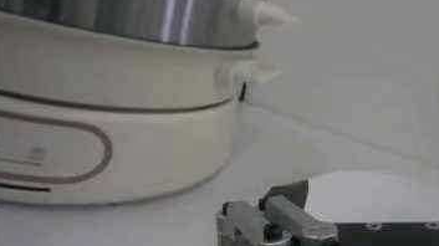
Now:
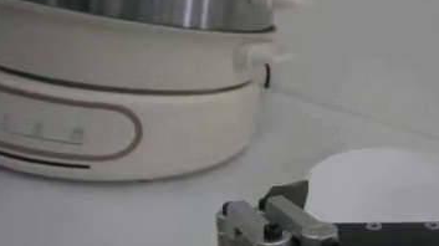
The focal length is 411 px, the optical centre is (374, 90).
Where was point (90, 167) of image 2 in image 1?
[50, 189]
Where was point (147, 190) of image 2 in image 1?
[113, 214]
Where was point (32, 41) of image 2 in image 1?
out of view
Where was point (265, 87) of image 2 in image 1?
[240, 102]
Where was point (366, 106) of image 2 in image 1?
[345, 123]
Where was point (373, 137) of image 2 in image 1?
[352, 156]
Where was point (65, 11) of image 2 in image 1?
[31, 21]
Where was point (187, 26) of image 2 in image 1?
[165, 41]
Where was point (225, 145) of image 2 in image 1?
[200, 166]
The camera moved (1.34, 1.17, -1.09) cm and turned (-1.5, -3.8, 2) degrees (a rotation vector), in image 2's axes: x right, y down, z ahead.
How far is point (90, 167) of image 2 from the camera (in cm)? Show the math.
Match in image 1: (50, 189)
Lens distortion: too large to triangulate
Depth: about 34.1 cm
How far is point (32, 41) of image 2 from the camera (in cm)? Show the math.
Match in image 1: out of view, so can't triangulate
Depth: about 31.0 cm
